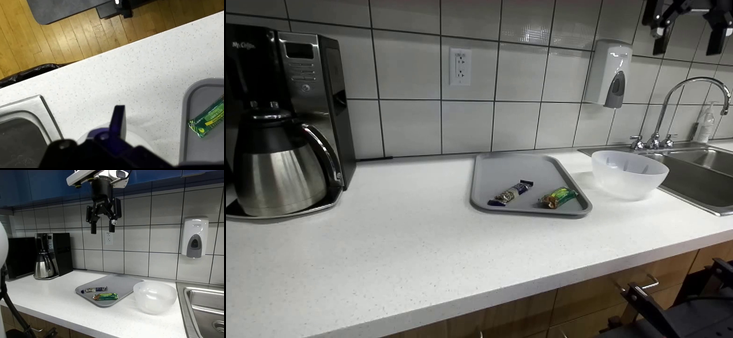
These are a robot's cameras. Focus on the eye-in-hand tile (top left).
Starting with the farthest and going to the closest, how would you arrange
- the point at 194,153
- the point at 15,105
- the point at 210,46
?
1. the point at 15,105
2. the point at 194,153
3. the point at 210,46

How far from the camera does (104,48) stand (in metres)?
1.434

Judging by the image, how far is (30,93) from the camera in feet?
1.892

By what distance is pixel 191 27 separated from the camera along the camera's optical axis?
47.1 cm

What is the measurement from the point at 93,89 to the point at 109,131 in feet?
1.402

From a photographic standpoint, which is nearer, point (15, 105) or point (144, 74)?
point (144, 74)

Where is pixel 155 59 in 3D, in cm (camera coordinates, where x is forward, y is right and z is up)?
(50.2, 9.7, 5.4)

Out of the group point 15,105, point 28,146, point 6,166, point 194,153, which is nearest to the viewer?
point 194,153

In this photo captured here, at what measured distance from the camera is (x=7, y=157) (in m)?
0.756

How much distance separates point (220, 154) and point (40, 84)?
0.464 meters

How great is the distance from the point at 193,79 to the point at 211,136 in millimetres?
147

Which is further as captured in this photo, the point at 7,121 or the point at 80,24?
the point at 80,24

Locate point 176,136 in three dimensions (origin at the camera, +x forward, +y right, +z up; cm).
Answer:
(53.2, 15.6, -12.7)

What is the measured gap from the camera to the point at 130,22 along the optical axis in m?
1.367

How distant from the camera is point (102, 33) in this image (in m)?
1.414

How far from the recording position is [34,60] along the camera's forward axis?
1.531 meters

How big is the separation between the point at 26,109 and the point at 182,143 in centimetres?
38.5

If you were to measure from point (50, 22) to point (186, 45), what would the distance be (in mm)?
310

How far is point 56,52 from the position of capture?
1492 mm

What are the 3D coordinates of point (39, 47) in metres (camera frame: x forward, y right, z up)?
(1.503, -0.445, 0.228)

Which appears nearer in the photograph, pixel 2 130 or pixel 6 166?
pixel 2 130

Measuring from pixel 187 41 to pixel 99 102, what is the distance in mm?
249

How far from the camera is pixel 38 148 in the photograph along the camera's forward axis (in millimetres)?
649
